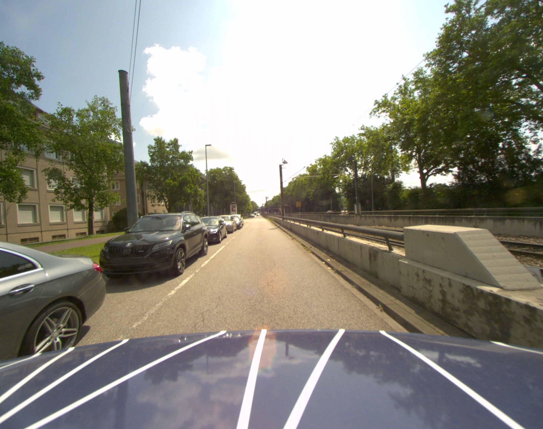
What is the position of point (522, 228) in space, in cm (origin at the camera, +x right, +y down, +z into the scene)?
(1076, 62, 1025)

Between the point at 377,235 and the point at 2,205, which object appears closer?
the point at 377,235

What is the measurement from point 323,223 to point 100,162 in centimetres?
3091

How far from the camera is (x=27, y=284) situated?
2.23m

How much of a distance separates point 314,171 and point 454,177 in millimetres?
46384

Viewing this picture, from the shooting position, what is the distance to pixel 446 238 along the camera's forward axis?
1307 cm

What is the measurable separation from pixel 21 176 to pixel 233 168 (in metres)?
64.5

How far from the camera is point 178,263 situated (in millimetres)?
5837

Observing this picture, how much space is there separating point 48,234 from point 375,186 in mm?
49525

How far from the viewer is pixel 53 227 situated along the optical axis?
80.9 feet

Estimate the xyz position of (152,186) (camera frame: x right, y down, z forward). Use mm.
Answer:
(-20983, -4892, 39606)

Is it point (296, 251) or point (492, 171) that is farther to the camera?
point (492, 171)

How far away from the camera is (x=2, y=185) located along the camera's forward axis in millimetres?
13947

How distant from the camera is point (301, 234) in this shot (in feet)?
42.1

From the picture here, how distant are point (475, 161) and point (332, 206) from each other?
48839 millimetres

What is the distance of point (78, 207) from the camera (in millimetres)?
23218

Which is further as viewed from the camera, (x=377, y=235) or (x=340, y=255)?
(x=377, y=235)

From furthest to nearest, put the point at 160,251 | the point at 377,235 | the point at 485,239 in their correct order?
the point at 377,235 > the point at 485,239 > the point at 160,251

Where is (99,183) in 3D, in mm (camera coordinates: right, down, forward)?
(-16338, -2896, 21250)

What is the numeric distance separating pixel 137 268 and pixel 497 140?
33.8 m

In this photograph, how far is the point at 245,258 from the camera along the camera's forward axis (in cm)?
843

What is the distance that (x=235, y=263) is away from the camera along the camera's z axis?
25.0ft

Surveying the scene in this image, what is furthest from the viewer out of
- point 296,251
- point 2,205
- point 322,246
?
point 2,205
